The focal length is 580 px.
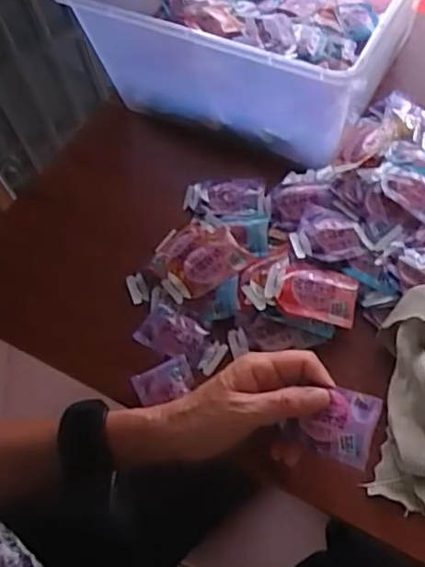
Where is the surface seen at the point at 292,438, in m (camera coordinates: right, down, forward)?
(0.058, 0.113, 0.414)

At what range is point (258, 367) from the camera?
1.359ft

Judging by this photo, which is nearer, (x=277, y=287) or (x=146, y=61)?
(x=277, y=287)

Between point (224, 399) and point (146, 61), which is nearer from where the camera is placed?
point (224, 399)

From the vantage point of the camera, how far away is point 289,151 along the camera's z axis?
1.894 ft

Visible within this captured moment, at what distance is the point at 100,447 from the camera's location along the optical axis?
1.463 feet

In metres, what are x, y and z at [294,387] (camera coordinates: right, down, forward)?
(0.059, 0.074, 0.406)

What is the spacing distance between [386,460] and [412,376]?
0.222 feet

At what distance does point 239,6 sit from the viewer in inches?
25.80

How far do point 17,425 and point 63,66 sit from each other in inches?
26.30

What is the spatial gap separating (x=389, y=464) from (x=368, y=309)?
0.437 ft

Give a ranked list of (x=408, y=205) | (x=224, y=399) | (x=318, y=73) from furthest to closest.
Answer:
(x=408, y=205) → (x=318, y=73) → (x=224, y=399)

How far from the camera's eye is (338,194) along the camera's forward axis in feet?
1.736

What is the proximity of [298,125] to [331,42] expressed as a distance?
15.5 centimetres

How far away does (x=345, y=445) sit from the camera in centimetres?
38.6

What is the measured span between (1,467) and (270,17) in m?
0.516

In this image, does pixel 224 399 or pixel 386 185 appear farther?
pixel 386 185

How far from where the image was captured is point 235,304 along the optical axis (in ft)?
1.658

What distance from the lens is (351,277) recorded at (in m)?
0.500

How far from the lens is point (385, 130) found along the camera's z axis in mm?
558

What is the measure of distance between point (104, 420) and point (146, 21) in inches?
13.10

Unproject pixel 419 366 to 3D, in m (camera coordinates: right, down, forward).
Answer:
(0.162, 0.065, 0.437)

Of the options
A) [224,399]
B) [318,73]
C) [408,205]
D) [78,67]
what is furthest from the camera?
[78,67]
